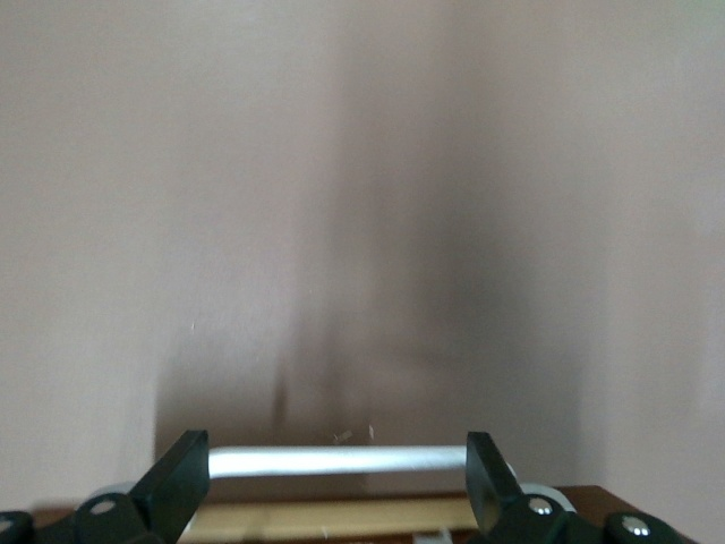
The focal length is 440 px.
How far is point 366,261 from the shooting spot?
37.1 centimetres

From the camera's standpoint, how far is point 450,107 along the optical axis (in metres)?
0.39

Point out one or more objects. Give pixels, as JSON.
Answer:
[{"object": "handle bar", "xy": [340, 461]}]

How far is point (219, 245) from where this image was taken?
35.3 cm

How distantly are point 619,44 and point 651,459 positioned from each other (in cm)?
38.9

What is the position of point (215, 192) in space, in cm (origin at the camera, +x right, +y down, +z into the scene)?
(-12.2, -6.9, 35.5)

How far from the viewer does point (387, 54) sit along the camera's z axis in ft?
1.25

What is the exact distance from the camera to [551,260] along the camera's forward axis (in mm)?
394

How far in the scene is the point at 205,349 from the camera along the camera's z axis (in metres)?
0.35

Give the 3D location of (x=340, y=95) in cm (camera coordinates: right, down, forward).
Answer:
(-2.2, -15.4, 37.3)

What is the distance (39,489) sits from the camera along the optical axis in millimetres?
326

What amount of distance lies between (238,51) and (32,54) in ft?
0.51

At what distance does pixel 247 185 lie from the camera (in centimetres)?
35.9

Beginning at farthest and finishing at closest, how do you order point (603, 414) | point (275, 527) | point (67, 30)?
point (603, 414) → point (67, 30) → point (275, 527)

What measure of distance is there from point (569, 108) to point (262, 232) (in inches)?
11.86

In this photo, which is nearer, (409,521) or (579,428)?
(409,521)

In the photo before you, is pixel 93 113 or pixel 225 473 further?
pixel 93 113

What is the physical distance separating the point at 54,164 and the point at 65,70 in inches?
2.96
